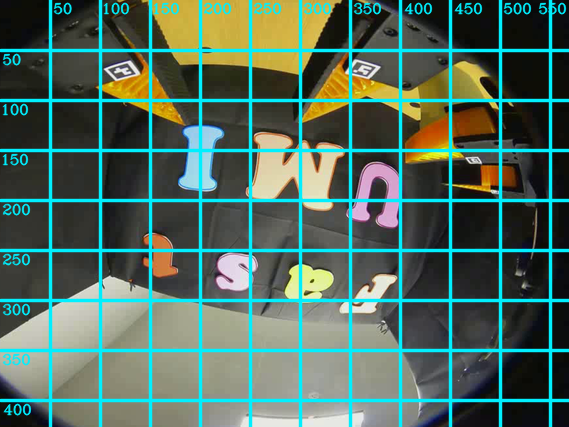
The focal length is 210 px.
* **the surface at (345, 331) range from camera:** 2.955 m
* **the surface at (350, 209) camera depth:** 0.909 m
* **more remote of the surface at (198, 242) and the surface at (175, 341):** the surface at (175, 341)
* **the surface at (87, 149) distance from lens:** 0.534 m
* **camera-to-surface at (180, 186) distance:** 0.807 m
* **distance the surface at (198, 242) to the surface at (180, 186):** 0.318 m
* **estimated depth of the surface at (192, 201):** 0.837 m
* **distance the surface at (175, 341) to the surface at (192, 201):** 2.475 m
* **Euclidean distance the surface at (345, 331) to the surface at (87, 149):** 4.043 m
